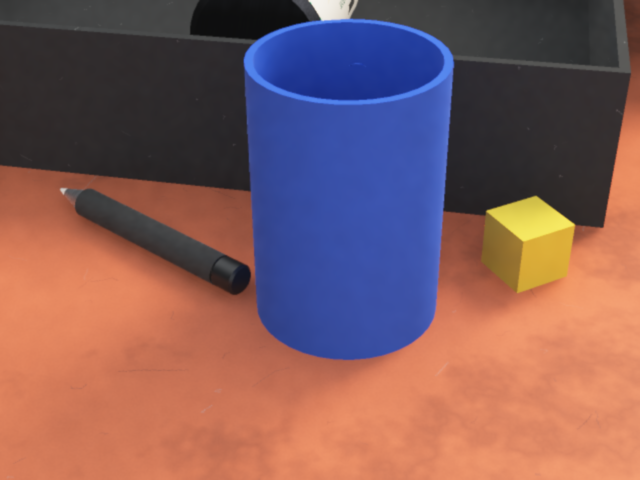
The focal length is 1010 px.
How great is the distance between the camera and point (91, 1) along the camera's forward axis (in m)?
0.682

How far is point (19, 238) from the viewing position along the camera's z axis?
44.8 centimetres

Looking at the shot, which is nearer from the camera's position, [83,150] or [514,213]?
[514,213]

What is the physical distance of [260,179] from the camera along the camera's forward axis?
0.355 m

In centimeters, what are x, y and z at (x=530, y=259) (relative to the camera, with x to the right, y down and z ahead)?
(8.4, 0.8, 40.5)

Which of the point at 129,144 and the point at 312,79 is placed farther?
the point at 129,144

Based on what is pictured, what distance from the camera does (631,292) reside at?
411 millimetres

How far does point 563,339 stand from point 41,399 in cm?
19.5

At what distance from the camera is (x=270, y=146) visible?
1.117ft

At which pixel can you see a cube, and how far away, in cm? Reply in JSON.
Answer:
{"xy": [527, 243], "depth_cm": 39.9}

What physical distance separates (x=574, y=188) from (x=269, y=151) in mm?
164

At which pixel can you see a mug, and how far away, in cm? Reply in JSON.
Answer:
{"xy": [347, 183], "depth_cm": 33.5}

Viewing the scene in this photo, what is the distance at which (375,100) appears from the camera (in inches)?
12.65

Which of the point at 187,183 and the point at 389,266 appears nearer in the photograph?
the point at 389,266

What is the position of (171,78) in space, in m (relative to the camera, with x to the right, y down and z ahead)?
(-0.067, -0.073, 0.455)

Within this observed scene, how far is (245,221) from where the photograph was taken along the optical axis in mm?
458

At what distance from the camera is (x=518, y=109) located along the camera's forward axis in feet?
1.405

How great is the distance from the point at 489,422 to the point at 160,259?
0.531 feet

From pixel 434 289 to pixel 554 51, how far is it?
0.897ft
